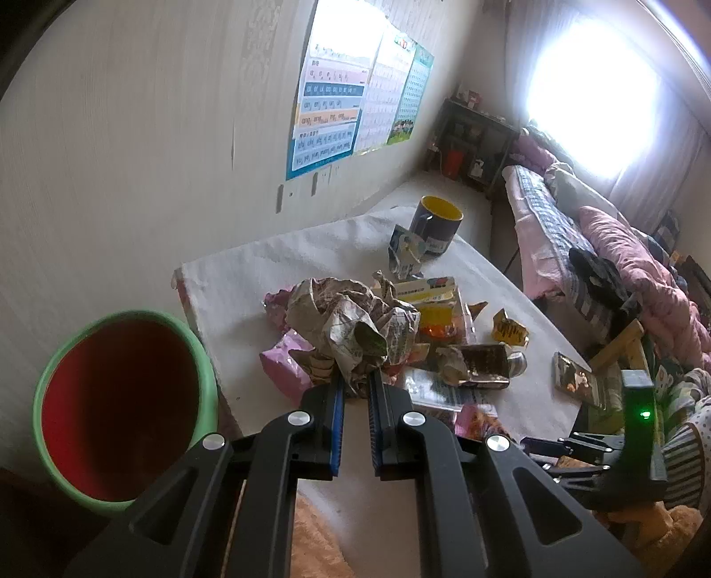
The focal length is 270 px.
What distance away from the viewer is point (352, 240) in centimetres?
45.7

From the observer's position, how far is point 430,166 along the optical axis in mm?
2189

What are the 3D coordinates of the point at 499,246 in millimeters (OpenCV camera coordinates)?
(702, -256, 1192)

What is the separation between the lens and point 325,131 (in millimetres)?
710

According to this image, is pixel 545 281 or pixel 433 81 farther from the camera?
pixel 433 81

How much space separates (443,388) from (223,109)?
567mm

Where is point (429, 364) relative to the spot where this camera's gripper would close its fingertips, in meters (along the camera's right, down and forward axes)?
(0.084, 0.041, 0.171)

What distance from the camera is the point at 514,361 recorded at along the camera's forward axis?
0.950 feet

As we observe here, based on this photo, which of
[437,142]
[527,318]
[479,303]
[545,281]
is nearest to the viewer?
[479,303]

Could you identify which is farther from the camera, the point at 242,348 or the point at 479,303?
the point at 479,303

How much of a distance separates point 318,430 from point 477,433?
21.0 cm

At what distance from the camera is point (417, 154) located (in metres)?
1.829

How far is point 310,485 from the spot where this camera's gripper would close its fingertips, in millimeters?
155

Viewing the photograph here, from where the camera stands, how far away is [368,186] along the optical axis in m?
1.288

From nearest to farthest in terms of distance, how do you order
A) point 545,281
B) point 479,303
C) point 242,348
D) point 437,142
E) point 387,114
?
point 242,348 → point 479,303 → point 545,281 → point 387,114 → point 437,142

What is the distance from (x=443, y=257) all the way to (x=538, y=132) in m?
2.159

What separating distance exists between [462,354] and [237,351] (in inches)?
9.64

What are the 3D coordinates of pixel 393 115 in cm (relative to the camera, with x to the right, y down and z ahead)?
(17.3, -86.7, 107.1)

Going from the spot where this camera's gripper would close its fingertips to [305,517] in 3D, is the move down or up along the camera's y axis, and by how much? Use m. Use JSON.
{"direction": "down", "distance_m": 0.096}

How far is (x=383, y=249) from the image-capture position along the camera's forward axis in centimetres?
46.1

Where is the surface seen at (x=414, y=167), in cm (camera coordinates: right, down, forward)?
(45.4, -103.0, 192.8)

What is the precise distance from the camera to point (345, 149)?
0.886m

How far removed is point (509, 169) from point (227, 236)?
1960 mm

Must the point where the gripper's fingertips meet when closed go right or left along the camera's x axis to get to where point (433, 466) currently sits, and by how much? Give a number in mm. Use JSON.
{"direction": "right", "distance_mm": 20}

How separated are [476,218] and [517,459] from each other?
1960mm

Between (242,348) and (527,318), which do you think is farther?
(527,318)

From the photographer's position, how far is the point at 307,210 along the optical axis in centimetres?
88.0
